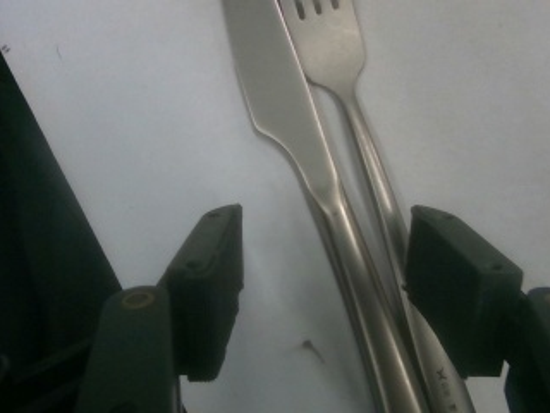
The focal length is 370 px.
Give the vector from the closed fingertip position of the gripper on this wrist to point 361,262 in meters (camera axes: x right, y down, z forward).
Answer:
(0.015, 0.012, 0.010)

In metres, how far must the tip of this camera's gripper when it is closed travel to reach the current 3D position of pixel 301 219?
0.014

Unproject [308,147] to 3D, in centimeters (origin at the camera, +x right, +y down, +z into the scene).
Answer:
(1.1, -2.0, 12.6)

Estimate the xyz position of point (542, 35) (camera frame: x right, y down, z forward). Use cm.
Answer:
(8.9, -5.7, 12.0)

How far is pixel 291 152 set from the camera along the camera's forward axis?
127 millimetres

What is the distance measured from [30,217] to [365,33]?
0.134 m

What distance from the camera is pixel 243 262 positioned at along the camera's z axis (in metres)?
0.126

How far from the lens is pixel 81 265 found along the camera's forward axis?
13.2 cm

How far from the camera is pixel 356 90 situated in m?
0.126

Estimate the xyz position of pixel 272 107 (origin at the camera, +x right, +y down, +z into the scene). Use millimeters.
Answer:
(-1, -34, 128)

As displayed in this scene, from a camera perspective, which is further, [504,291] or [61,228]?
[61,228]

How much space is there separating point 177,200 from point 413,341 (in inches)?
3.56

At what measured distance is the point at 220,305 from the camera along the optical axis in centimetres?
7.6

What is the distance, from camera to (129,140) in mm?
133

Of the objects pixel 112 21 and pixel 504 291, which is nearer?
pixel 504 291

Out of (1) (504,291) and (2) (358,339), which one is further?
(2) (358,339)

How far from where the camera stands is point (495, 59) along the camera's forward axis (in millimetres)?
121

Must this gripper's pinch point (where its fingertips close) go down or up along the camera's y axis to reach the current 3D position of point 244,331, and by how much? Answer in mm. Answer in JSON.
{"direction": "down", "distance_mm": 35}

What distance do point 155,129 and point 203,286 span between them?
8.0 cm

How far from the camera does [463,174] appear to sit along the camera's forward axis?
12.0 centimetres

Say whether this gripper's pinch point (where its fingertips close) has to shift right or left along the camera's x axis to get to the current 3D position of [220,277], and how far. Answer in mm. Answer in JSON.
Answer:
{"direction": "left", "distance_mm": 25}

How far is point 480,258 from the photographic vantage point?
0.069 metres

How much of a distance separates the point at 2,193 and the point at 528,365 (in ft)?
0.532

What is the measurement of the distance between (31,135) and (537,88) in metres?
0.175
